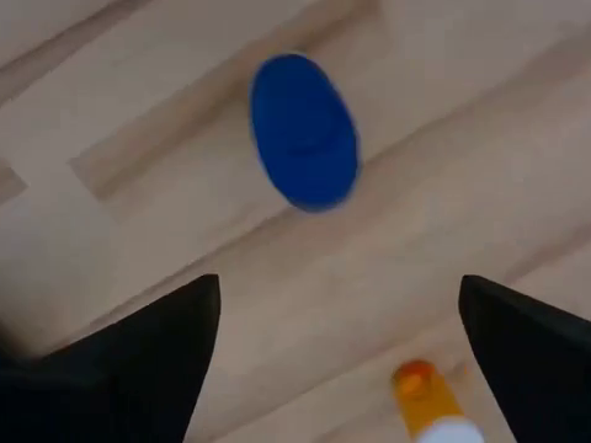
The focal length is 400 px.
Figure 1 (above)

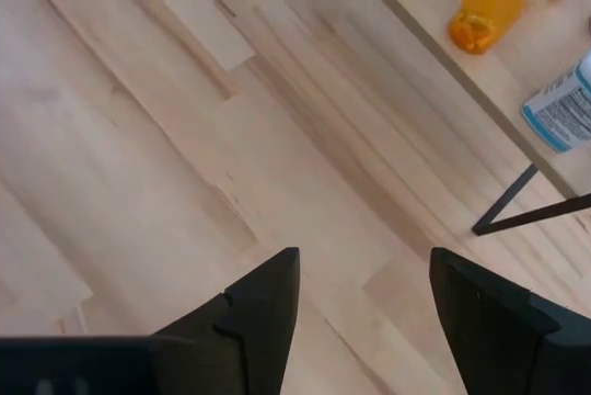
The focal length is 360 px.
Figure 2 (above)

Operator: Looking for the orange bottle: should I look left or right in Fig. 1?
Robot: right
